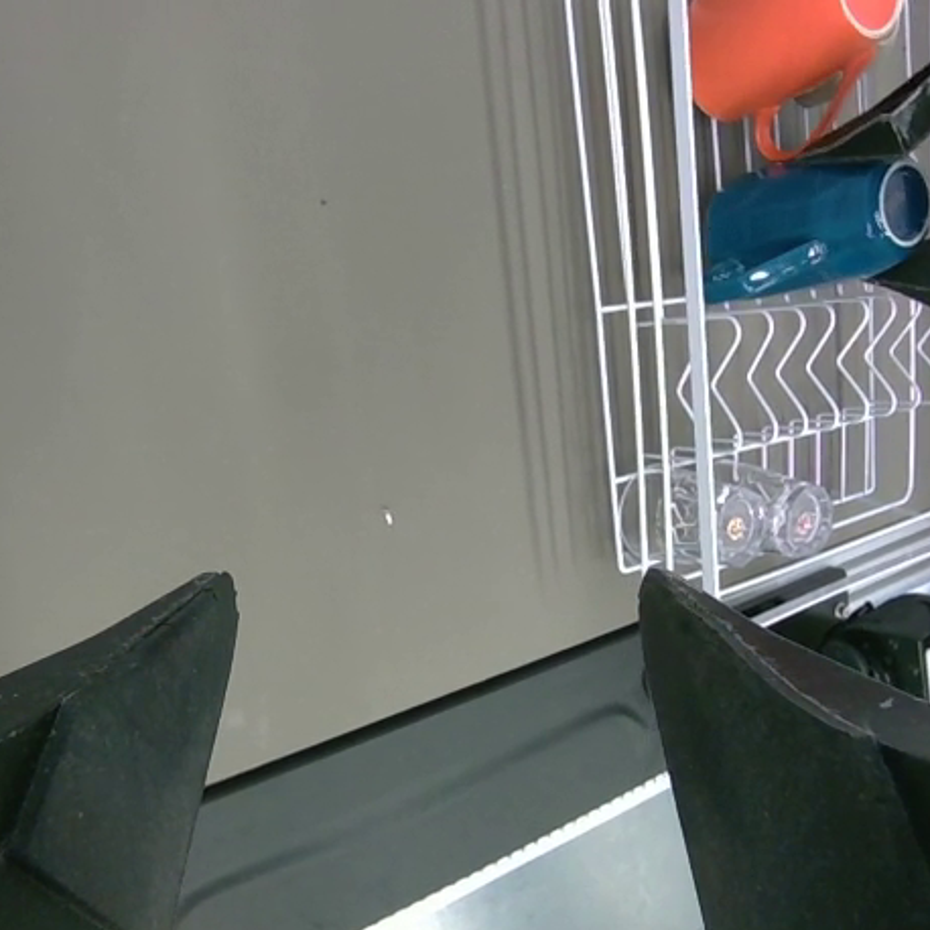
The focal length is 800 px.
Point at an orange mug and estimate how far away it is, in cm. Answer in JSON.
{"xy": [776, 51], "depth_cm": 45.3}
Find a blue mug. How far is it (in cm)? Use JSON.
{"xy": [807, 220], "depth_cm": 46.0}
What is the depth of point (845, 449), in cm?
65.1
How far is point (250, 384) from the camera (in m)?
0.411
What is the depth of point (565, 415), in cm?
51.0
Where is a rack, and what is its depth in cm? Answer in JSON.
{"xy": [634, 325], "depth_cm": 51.9}
